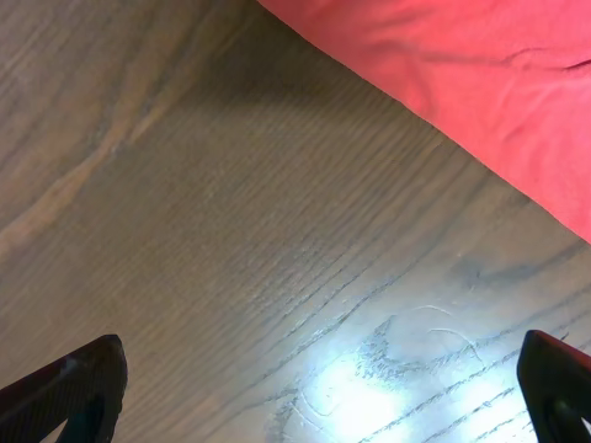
Q: How far is the red garment at (564, 85) from the end of the gripper fingers?
A: Approx. 20.5 cm
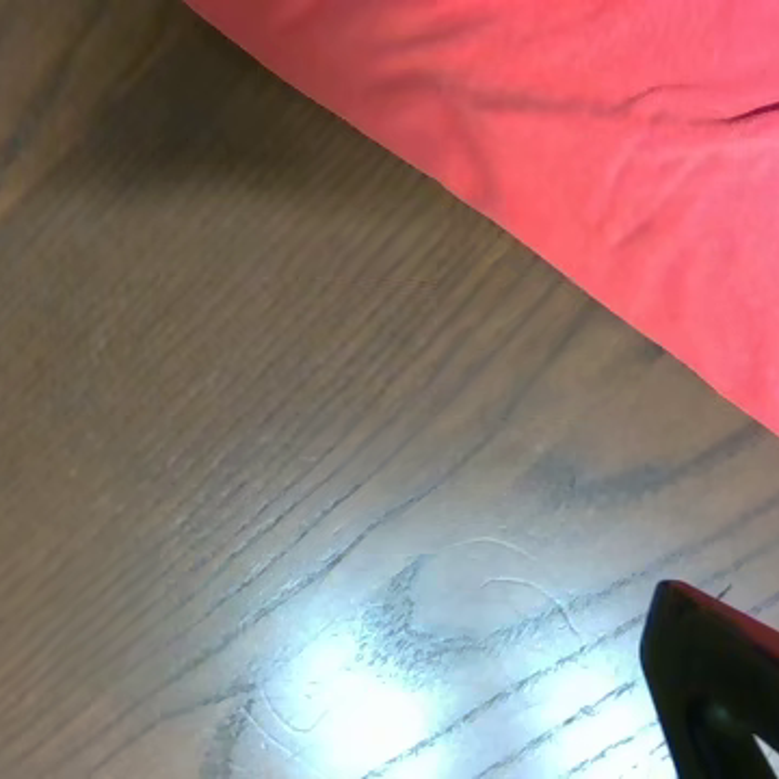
Q: How far is the fabric at (723, 150) from the end of the gripper fingers?
A: Approx. 20.5 cm
